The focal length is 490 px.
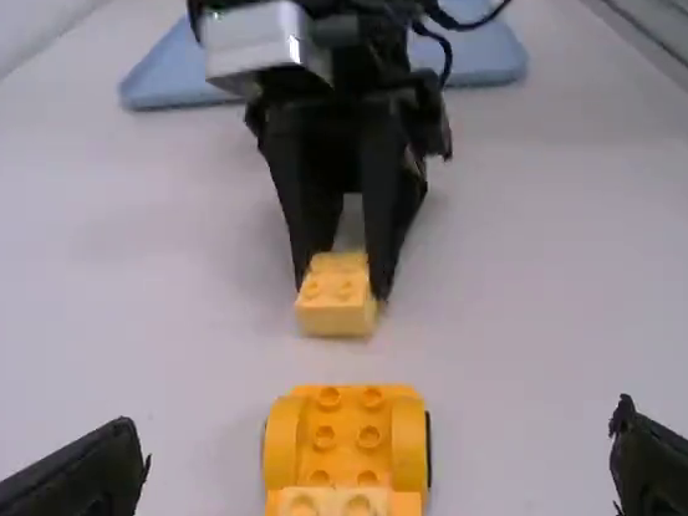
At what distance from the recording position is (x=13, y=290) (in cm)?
28.9

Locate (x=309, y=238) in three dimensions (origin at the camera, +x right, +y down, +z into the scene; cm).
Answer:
(-1.7, -1.0, 24.0)

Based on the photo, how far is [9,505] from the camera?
0.07 meters

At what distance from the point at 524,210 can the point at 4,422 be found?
0.947ft

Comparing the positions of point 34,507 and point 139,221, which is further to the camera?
point 139,221

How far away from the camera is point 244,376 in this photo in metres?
0.23

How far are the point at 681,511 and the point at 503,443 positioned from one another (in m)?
0.12

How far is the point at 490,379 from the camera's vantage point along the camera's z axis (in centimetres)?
20.8

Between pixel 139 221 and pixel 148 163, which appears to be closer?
pixel 139 221

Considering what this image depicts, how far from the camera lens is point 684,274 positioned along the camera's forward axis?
0.24 m

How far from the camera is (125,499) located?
91mm

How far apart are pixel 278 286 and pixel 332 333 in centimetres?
4.8

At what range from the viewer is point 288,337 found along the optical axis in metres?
0.24

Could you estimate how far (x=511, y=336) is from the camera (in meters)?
0.22

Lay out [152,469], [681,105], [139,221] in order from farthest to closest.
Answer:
[681,105] > [139,221] > [152,469]

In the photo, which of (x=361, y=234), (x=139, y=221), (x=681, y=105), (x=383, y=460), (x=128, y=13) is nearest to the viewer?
(x=383, y=460)

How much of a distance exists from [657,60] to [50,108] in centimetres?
57.1

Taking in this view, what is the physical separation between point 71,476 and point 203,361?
0.531ft

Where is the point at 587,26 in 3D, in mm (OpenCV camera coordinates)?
(268, -254, 517)

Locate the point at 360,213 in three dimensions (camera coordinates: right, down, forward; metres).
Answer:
(0.011, -0.028, 0.308)

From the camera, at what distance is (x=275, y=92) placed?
234 millimetres

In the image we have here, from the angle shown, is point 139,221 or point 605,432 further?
point 139,221

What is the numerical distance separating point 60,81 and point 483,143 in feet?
1.49
